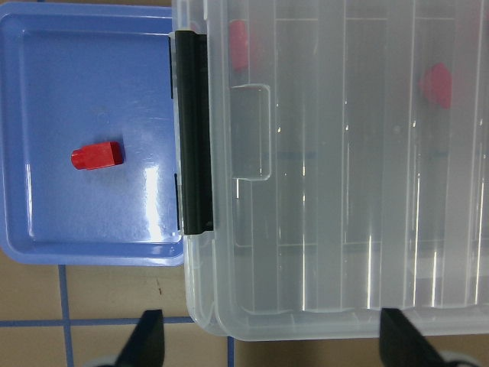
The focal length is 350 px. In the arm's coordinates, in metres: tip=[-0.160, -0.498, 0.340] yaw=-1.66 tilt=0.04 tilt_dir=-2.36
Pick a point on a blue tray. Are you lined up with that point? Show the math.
Blue tray: pixel (85, 68)
Where the gripper would land: (248, 195)
Offset right in the picture ≈ -0.212 m
Offset up in the picture ≈ 0.173 m
Picture right, in the arm's axes = (cos(yaw), sin(yaw)) = (cos(-1.66), sin(-1.66)) = (-0.089, -0.996)
Picture up, in the arm's axes = (-sin(yaw), cos(yaw)) = (0.996, -0.089)
Move = offset right * picture right + offset up * picture up = -0.212 * (-0.089, -0.996) + 0.173 * (0.996, -0.089) = (0.191, 0.196) m
Target = tip + move = (-0.160, -0.498) + (0.191, 0.196) = (0.031, -0.302) m
Length of the move = sqrt(0.191^2 + 0.196^2) = 0.274 m
Lined up (within 0.02 m)? 0.274 >= 0.02, so no
